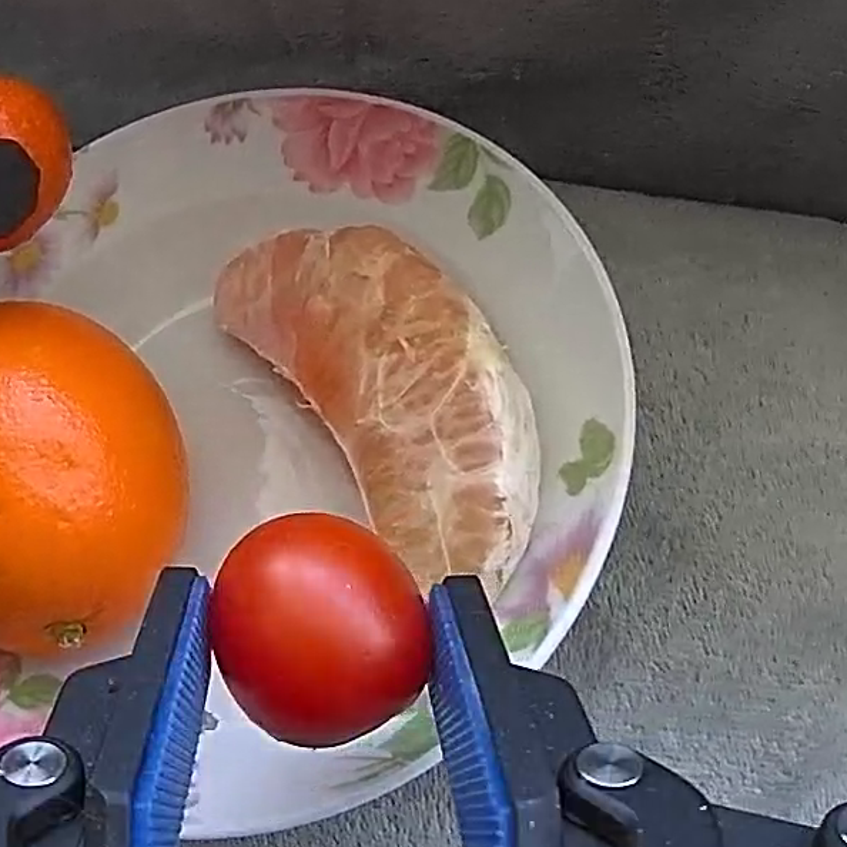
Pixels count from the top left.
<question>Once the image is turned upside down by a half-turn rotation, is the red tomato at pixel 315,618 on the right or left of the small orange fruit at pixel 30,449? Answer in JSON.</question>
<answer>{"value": "left"}</answer>
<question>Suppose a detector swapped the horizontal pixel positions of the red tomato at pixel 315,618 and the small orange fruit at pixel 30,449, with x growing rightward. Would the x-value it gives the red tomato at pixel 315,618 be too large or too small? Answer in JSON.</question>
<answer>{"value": "too small"}</answer>
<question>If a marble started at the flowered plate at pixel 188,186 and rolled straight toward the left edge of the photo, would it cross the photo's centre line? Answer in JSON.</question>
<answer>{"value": "no"}</answer>
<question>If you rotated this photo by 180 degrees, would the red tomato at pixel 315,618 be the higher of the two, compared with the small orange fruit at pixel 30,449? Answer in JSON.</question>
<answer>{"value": "yes"}</answer>
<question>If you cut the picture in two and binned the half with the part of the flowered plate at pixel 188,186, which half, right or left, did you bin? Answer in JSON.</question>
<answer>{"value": "left"}</answer>
